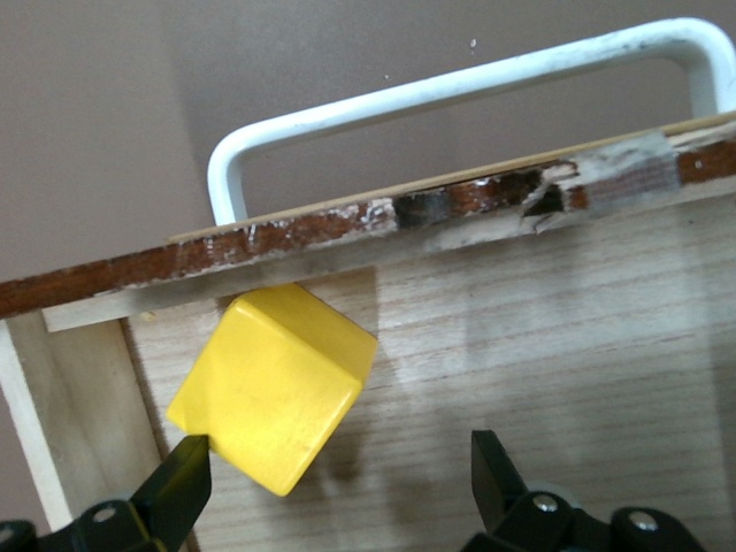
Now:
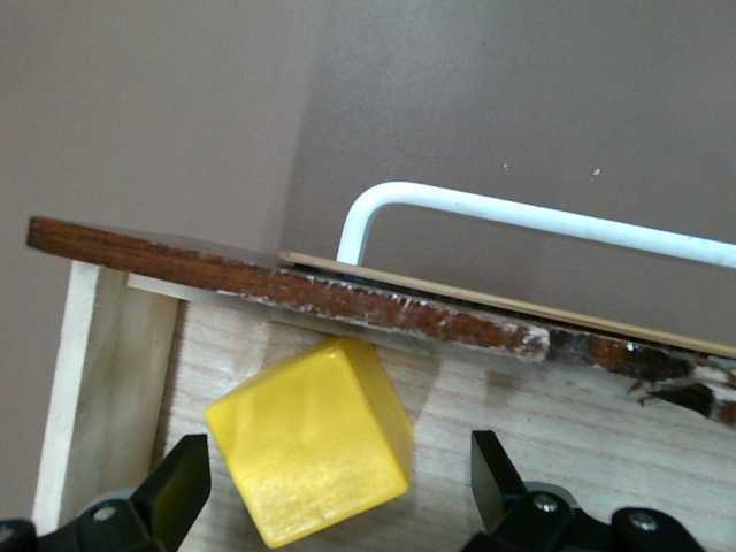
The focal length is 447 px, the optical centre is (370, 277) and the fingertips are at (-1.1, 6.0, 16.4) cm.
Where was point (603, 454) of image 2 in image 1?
[550, 296]
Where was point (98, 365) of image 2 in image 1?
[55, 411]
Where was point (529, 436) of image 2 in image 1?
[478, 309]
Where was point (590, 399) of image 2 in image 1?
[515, 252]
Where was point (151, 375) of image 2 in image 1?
[124, 403]
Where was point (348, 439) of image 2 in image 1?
[287, 372]
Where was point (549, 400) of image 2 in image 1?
[481, 270]
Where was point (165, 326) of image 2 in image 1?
[117, 355]
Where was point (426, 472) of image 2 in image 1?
[402, 382]
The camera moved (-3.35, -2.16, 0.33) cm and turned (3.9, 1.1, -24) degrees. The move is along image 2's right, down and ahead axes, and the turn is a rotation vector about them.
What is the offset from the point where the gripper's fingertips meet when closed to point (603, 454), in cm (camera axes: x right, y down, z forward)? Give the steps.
Match in image 1: (550, 296)
Lens distortion: small
Corrected for the turn = (550, 296) rotated by (-3.9, -1.1, 24) degrees = (513, 396)
Disparity in x = 513 - 603 = -90 px
Pixels from centre = 513 - 370 = 143 px
Depth = (focal length × move right - pixels from centre × move ahead) / disparity = (447 × (-3.35) - 143 × 0.33) / (-90) = (-1497.45 - 47.19) / (-90) = -1544.64 / (-90) = 17.2 cm
Right of the camera ≈ 9.1 cm
Down from the camera ≈ 6.9 cm
Offset = (right, down, depth) - fingertips = (9.1, 6.9, 17.2) - (-1.1, 6.0, 16.4) = (10.2, 0.9, 0.8) cm
Between the fingers? no
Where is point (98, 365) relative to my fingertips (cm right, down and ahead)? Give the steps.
Match in image 1: (55, 411)
Lens distortion: small
Corrected for the turn = (55, 411) rotated by (-3.9, -1.1, 24) degrees = (4, 299)
Disparity in x = 4 - 98 = -94 px
Pixels from centre = 4 - 370 = -366 px
Depth = (focal length × move right - pixels from centre × move ahead) / disparity = (447 × (-3.35) - (-366) × 0.33) / (-94) = (-1497.45 - (-120.78)) / (-94) = -1376.67 / (-94) = 14.6 cm
Right of the camera ≈ -9.0 cm
Down from the camera ≈ 2.9 cm
Offset = (right, down, depth) - fingertips = (-9.0, 2.9, 14.6) - (-1.1, 6.0, 16.4) = (-7.9, -3.1, -1.8) cm
Between the fingers? no
